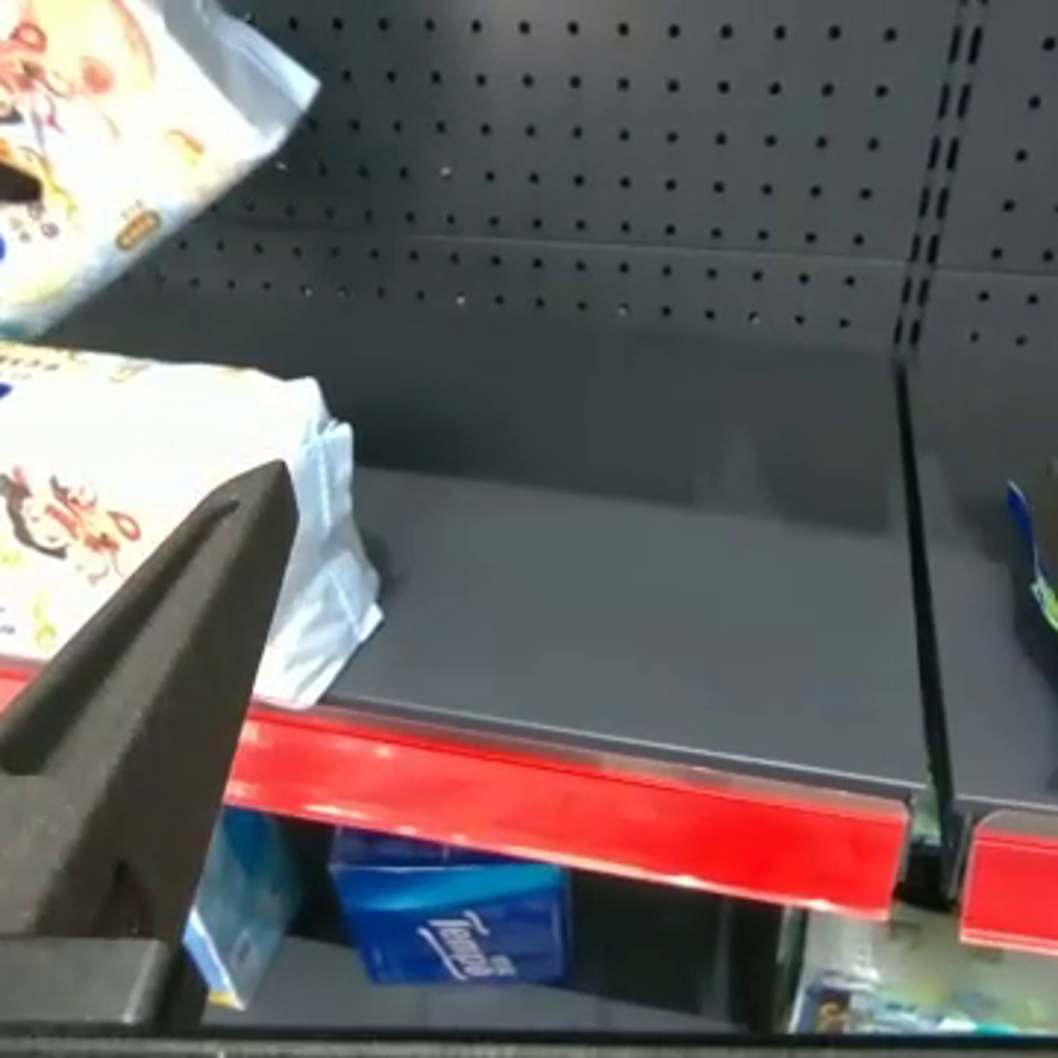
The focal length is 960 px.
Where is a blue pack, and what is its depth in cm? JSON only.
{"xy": [454, 912], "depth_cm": 58.4}
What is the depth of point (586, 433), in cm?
47.7
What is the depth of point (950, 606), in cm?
38.1
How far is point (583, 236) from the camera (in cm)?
52.4
